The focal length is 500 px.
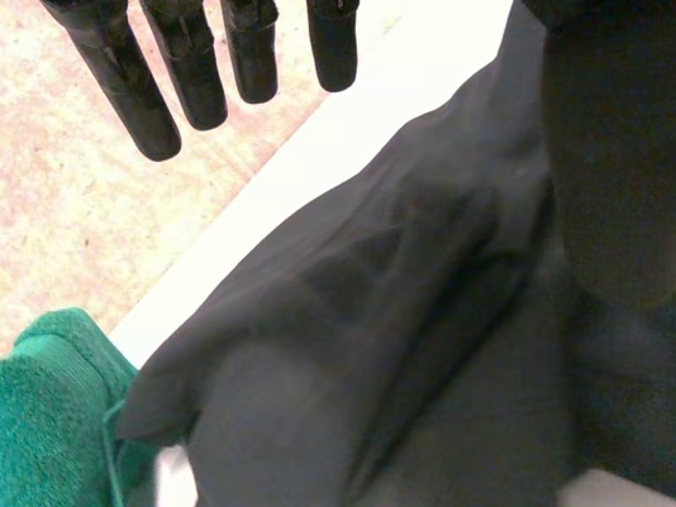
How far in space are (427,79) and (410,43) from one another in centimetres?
15.7

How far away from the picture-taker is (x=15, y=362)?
263 millimetres

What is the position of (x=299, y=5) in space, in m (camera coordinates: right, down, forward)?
(-0.054, -0.346, 0.686)

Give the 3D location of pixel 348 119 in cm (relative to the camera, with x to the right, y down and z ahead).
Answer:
(1.3, -16.0, 59.0)

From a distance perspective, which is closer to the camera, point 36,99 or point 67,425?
point 67,425

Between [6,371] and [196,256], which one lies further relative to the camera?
[196,256]

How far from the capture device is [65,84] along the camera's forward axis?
0.575 m

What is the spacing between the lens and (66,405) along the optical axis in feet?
0.898

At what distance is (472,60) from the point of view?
1.514 ft

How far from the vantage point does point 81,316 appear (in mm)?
350

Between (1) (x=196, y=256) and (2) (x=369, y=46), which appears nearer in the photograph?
(1) (x=196, y=256)

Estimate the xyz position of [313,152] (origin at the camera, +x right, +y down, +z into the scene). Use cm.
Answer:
(-2.9, -12.1, 59.1)

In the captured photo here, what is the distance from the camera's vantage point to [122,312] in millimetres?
652

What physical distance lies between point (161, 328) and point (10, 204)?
239mm

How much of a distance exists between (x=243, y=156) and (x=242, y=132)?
0.107ft

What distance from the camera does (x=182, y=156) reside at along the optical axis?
65.1 centimetres

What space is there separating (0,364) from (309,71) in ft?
1.870

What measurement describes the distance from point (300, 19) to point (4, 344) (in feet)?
1.862

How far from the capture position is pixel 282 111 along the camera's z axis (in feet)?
2.308

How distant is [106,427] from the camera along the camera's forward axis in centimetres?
30.2

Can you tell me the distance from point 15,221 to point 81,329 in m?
0.325

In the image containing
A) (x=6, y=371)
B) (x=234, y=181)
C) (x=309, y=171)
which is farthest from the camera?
(x=234, y=181)

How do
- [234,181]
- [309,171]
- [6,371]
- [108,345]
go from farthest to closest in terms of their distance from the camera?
[234,181] > [309,171] > [108,345] > [6,371]
